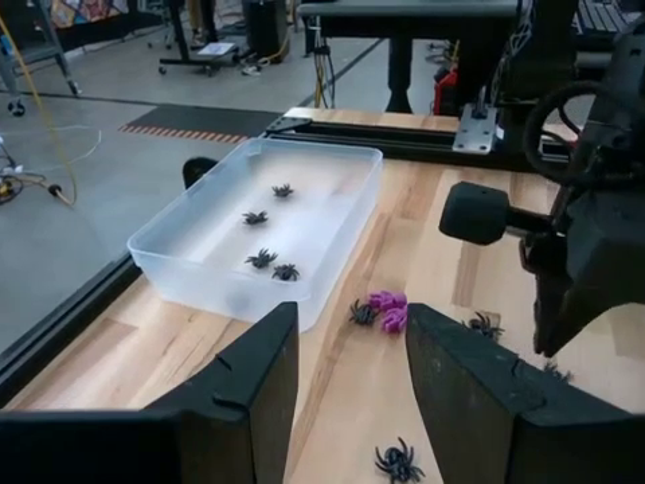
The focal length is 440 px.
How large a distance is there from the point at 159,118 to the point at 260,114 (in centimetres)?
79.2

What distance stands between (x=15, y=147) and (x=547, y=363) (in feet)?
12.04

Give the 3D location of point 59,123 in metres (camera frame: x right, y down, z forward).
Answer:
(-2.082, -0.941, 3.386)

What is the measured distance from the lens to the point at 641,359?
0.34 m

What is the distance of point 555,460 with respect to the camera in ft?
0.17

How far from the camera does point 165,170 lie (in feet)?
8.44

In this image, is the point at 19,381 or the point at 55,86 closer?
the point at 19,381

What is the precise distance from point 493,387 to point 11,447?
60 mm

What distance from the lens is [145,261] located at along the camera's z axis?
1.268 ft

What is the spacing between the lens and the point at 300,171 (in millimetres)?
586

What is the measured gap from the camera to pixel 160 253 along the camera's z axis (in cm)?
43.3

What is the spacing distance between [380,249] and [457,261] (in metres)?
0.08

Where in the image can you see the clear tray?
(257, 221)

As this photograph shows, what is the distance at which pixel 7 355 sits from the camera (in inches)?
14.00

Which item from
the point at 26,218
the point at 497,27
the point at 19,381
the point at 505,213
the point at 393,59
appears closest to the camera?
the point at 505,213

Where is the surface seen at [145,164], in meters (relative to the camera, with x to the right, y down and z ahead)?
(-1.092, -0.476, 2.664)

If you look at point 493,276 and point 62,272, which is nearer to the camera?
point 493,276

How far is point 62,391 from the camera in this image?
345 mm
